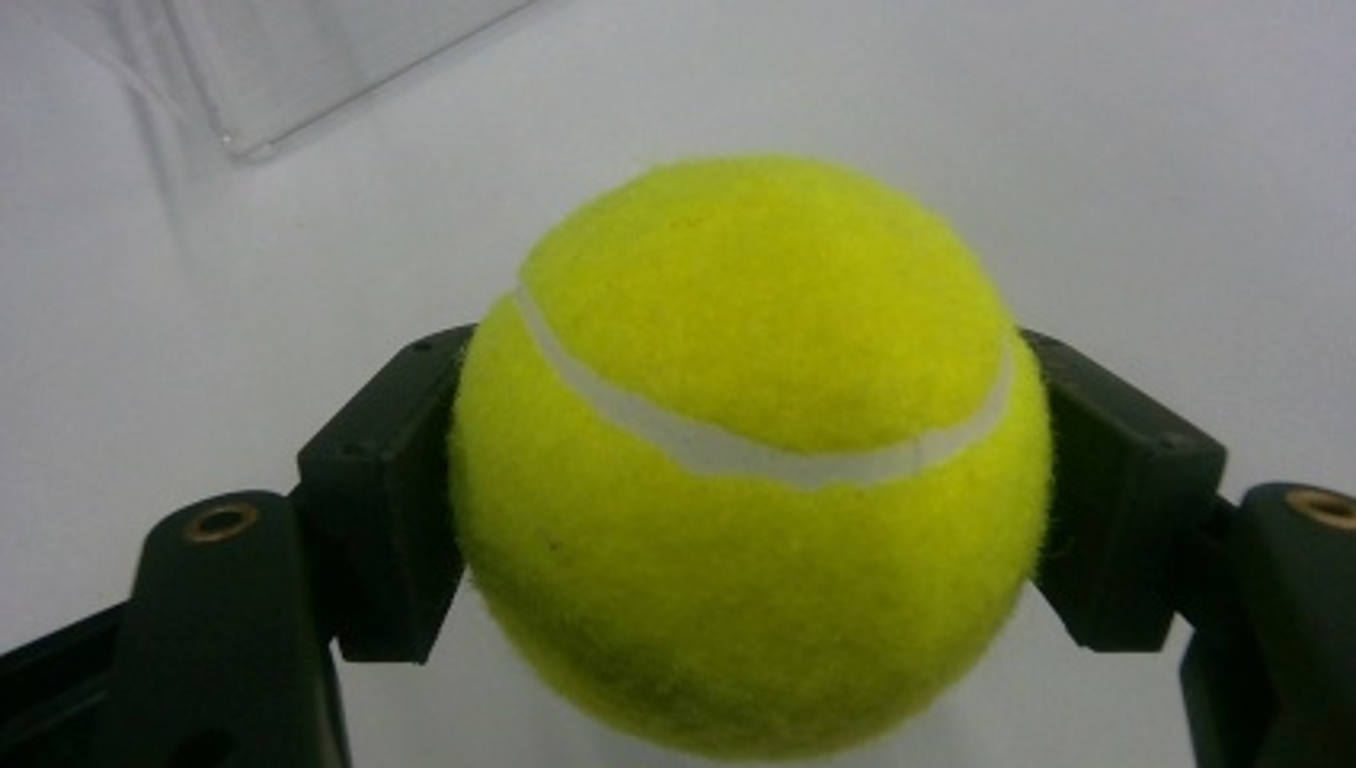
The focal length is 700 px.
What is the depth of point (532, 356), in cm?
7.0
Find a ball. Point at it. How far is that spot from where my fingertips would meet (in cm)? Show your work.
Where the fingertips would meet: at (731, 424), depth ≈ 11.2 cm
Ball: at (749, 440), depth ≈ 6.1 cm
Forward = object depth - fingertip depth = 6.1 - 11.2 = -5.1 cm
Right of the fingertips ≈ -0.2 cm
Down from the fingertips ≈ -0.2 cm
Distance = √(forward² + right² + down²) = √((-5.1)² + (-0.2)² + (-0.2)²) = 5.1 cm
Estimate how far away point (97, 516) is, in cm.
19.2
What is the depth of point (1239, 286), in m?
0.17
